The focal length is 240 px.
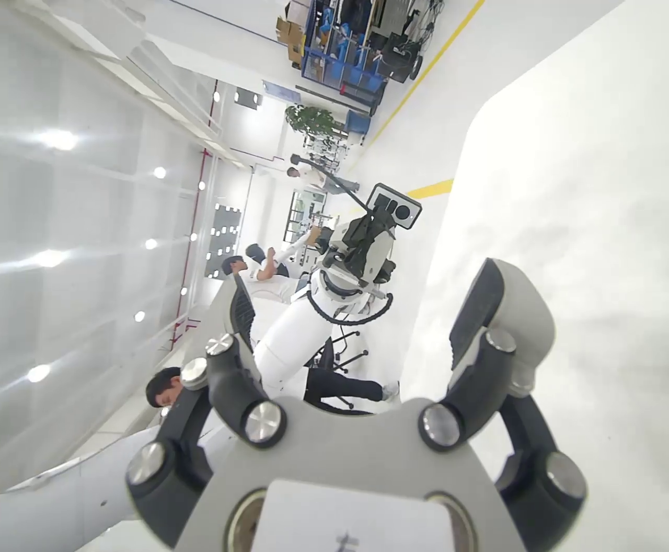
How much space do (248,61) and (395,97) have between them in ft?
9.057

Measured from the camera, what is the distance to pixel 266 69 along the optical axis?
4.270 metres

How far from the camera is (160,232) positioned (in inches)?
208.29

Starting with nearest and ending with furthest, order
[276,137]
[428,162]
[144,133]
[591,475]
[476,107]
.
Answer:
[591,475]
[476,107]
[428,162]
[144,133]
[276,137]

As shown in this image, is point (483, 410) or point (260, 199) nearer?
point (483, 410)

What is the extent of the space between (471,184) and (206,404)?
453 mm

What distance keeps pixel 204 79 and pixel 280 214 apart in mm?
3547

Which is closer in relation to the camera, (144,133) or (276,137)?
(144,133)

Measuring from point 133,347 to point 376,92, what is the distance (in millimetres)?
7336

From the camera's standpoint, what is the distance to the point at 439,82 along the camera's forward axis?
2327 mm

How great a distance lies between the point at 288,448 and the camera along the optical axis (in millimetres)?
54

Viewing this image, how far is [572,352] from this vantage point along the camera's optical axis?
8.37 inches

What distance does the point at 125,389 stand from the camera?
492.0cm

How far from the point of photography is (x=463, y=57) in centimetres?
198.0

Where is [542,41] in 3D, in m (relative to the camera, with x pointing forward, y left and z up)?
(1.224, -0.987, 1.141)

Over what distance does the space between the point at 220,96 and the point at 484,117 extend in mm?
7826

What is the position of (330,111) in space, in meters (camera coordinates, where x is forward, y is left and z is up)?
(5.125, 0.548, 3.237)

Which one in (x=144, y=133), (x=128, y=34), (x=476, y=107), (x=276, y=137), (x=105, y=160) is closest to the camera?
(x=476, y=107)

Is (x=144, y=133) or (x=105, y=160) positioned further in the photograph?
(x=144, y=133)

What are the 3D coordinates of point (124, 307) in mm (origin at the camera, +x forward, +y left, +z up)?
(4659, 4615, -981)

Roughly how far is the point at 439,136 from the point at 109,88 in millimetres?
5590

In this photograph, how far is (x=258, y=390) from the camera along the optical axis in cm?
6.9

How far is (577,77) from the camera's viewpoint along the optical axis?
0.891 feet
